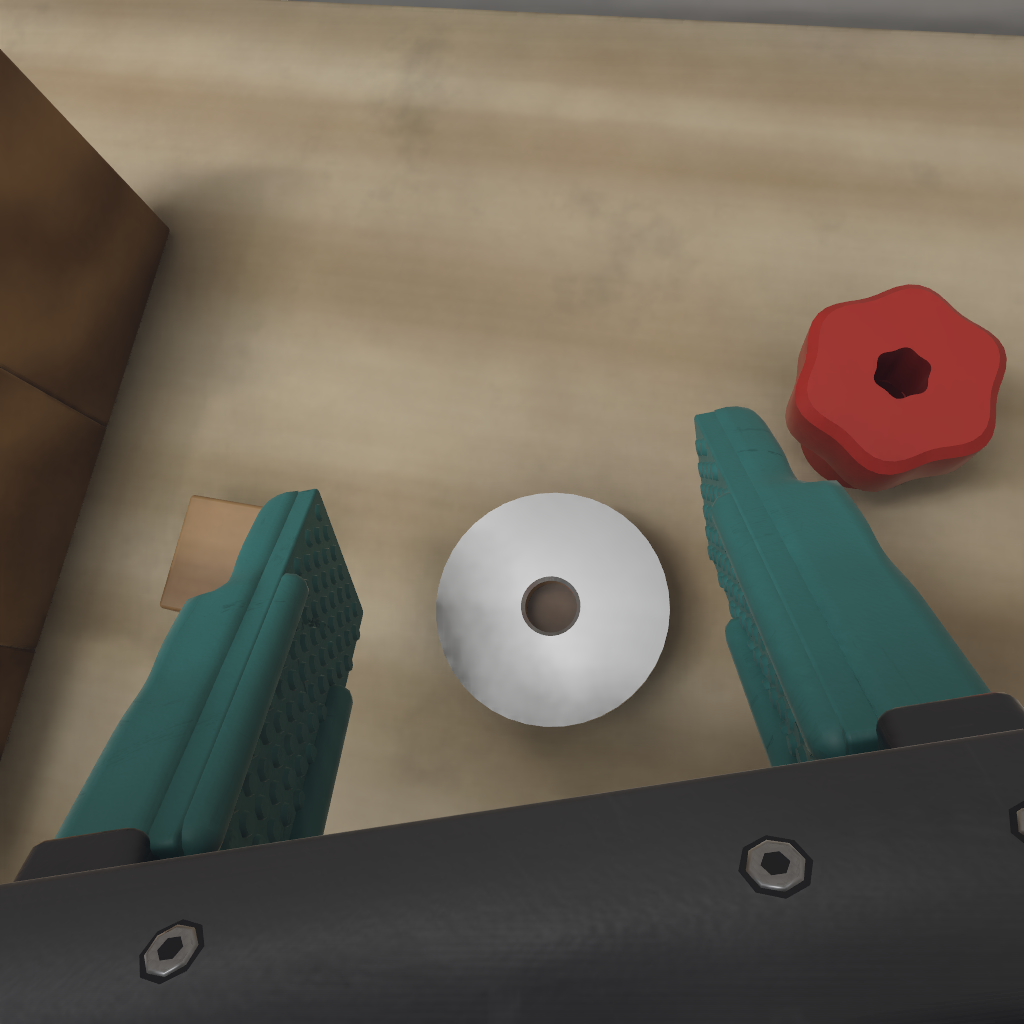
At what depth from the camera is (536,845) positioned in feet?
0.21

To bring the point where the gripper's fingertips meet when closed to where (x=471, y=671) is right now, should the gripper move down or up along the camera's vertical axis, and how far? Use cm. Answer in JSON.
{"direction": "down", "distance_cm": 3.3}

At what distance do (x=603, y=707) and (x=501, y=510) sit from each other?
1.87 inches

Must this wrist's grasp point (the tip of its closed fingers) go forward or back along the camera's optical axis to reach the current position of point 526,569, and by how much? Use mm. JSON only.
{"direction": "forward", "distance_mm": 32}

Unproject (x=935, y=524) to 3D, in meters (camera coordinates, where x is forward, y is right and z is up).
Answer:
(0.192, 0.095, -0.003)

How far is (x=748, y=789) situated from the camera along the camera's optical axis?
63 mm

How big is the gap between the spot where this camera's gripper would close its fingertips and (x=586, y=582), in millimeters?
36

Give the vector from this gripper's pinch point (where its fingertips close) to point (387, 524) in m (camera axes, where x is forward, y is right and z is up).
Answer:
(0.057, -0.032, -0.002)

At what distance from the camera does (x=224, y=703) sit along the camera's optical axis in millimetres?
102

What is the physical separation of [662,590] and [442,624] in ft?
0.16

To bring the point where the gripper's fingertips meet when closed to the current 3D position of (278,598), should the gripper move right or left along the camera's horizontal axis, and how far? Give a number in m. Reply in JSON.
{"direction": "left", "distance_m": 0.034}

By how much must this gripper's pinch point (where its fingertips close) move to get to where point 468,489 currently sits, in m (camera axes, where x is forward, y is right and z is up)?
(0.056, -0.012, 0.007)

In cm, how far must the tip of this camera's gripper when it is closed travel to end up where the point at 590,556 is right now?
3.5

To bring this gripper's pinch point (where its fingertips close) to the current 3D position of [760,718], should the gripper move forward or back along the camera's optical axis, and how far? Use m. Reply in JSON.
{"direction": "back", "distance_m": 0.040}

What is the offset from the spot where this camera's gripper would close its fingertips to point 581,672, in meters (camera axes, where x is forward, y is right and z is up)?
(0.025, 0.013, -0.032)

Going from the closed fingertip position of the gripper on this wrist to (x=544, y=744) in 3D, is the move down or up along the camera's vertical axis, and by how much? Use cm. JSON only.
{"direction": "down", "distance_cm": 5.1}

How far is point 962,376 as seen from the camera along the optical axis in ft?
0.53

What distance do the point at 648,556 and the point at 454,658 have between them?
4.7cm

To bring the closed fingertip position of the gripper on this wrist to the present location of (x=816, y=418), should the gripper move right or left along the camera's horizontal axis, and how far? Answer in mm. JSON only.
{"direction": "right", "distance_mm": 58}

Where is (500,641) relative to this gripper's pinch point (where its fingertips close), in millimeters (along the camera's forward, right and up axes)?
(29, -4, -26)
